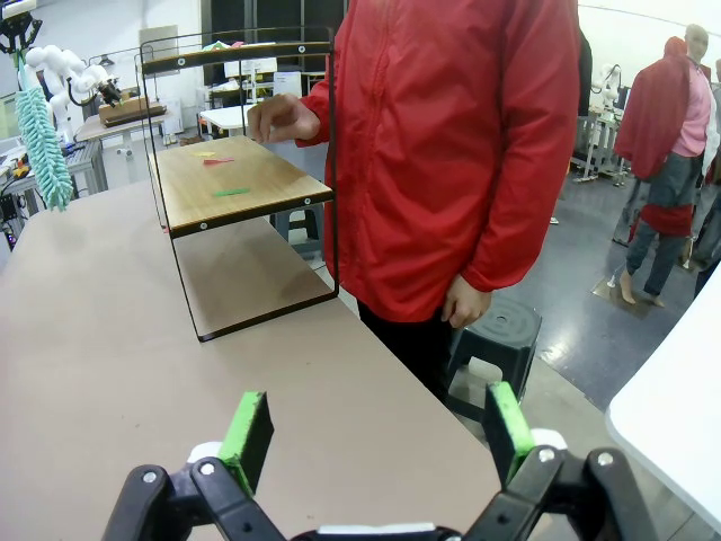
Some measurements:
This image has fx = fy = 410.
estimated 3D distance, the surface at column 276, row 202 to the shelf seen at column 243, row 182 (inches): 4
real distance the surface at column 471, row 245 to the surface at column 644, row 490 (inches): 50
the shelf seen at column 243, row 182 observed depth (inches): 21
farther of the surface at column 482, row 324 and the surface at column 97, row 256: surface at column 482, row 324
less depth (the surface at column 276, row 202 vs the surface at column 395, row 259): surface at column 276, row 202
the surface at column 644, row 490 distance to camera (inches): 42
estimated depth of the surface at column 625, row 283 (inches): 81
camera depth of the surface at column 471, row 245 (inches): 23
